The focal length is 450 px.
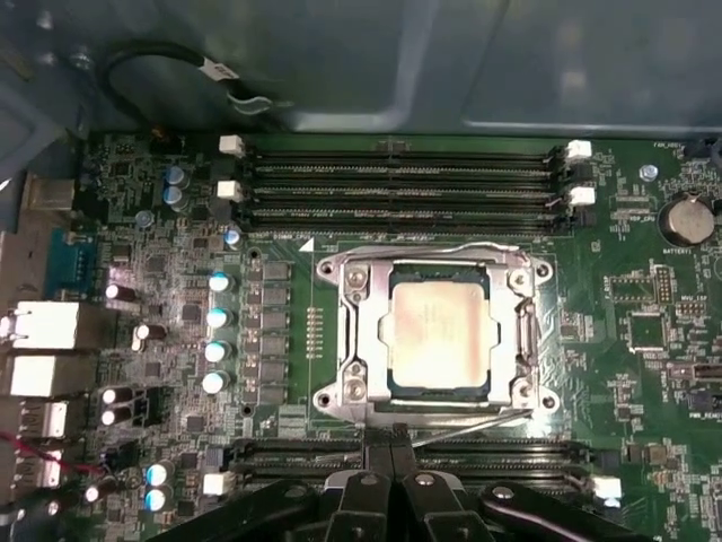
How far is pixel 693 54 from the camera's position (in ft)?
0.493

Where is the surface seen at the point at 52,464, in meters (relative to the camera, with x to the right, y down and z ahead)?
(-0.116, 0.071, 0.168)

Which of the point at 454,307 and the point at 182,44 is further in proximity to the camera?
the point at 454,307

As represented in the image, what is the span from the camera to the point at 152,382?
187mm

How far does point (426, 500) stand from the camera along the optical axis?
101 millimetres

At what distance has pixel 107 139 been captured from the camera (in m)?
0.204

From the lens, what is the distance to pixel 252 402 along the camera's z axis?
0.607 ft

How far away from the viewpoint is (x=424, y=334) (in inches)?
7.22

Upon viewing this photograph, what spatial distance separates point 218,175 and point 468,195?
111 mm

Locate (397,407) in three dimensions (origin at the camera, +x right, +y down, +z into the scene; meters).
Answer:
(0.016, 0.054, 0.184)

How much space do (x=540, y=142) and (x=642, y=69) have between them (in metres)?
0.050

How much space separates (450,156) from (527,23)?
6.9 centimetres

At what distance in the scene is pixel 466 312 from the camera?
0.185 meters

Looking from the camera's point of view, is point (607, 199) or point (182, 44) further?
point (607, 199)

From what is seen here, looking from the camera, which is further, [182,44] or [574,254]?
[574,254]

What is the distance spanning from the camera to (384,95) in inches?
7.19

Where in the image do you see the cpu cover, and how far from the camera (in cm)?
[436, 329], 18.4 cm

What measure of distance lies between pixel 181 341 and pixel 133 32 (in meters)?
0.116
